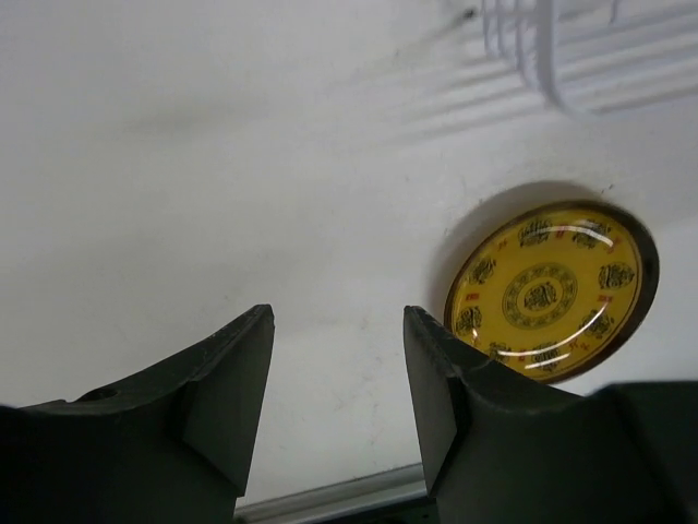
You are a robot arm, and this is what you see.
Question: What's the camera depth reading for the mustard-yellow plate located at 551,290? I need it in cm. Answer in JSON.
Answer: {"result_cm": 30.2}

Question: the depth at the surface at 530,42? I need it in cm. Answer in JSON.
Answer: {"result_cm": 22.9}

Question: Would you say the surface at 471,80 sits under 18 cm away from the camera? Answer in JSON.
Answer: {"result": false}

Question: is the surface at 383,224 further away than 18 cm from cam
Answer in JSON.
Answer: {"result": true}

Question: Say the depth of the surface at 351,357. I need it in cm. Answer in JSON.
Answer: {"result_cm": 31.7}

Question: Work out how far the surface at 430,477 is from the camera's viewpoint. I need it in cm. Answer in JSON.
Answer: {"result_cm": 10.2}

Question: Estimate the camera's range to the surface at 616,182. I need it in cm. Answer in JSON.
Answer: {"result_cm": 27.2}

